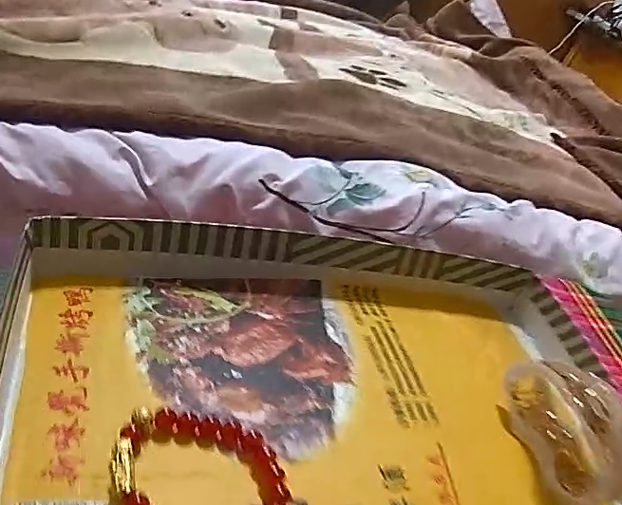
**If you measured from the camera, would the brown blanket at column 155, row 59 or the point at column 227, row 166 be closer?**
The closer one is the point at column 227, row 166.

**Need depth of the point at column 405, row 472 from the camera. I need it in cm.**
Approximately 24.9 centimeters.

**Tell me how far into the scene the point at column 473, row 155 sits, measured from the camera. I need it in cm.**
About 91.3 centimeters.

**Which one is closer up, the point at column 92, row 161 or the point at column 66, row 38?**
It's the point at column 92, row 161.

